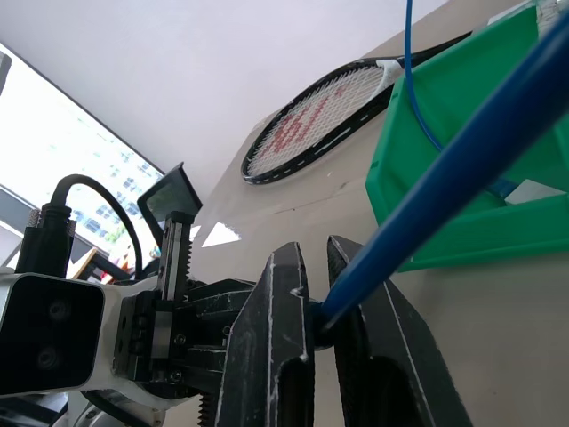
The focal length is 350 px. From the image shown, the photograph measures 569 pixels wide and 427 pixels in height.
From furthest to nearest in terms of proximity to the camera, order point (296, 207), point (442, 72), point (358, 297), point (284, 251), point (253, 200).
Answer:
point (253, 200) > point (296, 207) > point (442, 72) > point (284, 251) > point (358, 297)

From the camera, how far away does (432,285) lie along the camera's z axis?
0.744 ft

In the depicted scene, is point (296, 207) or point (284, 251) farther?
point (296, 207)

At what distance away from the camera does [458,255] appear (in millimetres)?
208

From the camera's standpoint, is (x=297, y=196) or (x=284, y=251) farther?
(x=297, y=196)

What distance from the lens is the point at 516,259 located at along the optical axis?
0.651ft

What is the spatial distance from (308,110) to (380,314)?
595 millimetres

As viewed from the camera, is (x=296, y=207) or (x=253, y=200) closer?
(x=296, y=207)

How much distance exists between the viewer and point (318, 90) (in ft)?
2.174

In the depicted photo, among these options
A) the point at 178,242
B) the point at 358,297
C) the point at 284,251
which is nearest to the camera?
the point at 358,297

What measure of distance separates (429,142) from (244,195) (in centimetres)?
38.8

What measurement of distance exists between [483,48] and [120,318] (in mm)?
290

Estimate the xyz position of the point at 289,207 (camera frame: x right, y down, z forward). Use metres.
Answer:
(0.012, -0.007, 0.447)

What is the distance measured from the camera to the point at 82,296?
154 mm

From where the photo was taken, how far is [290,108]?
717 millimetres

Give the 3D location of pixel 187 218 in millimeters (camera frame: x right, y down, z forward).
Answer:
(-50, 3, 189)

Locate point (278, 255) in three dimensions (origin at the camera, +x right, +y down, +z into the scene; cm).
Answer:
(0.0, 1.0, 8.5)

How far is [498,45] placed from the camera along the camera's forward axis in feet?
0.793

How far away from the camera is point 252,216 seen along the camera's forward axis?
1.695 ft

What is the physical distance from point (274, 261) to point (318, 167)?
0.393 meters

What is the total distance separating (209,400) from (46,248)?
11.0 cm

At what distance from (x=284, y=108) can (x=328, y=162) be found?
0.313 meters

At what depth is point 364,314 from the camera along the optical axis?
0.215 ft
